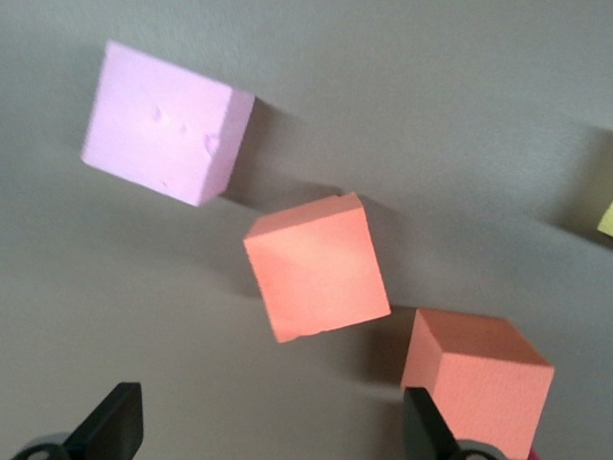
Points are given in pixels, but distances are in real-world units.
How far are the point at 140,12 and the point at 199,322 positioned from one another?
0.637 feet

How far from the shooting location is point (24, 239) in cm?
29.0

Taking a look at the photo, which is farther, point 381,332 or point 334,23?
point 381,332

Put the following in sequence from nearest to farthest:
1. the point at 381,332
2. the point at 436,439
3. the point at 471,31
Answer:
1. the point at 436,439
2. the point at 471,31
3. the point at 381,332

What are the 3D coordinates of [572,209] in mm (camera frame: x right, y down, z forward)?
(163, -12, 272)

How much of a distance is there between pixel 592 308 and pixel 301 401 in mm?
203

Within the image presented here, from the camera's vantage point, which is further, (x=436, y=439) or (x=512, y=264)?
(x=512, y=264)

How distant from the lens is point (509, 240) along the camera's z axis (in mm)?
278

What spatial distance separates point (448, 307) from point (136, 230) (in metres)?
0.210

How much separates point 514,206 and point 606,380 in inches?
5.53

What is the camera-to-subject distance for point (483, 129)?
0.862 feet

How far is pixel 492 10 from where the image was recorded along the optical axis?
0.248 meters

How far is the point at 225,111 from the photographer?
211 millimetres

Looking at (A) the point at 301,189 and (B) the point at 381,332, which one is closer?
(A) the point at 301,189

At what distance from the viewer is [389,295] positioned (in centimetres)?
29.0

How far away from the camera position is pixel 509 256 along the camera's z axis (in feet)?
0.919

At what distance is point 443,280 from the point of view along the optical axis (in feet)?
0.938

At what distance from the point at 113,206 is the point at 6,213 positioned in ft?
0.241

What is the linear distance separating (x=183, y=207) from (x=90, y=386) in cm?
15.2

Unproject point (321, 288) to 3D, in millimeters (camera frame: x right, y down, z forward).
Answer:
(8, 30, 229)

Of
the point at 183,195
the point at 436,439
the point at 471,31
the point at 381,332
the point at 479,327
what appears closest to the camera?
the point at 436,439

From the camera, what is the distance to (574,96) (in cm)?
25.7

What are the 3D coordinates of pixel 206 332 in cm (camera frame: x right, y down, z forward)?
(-6.8, 7.0, 30.0)
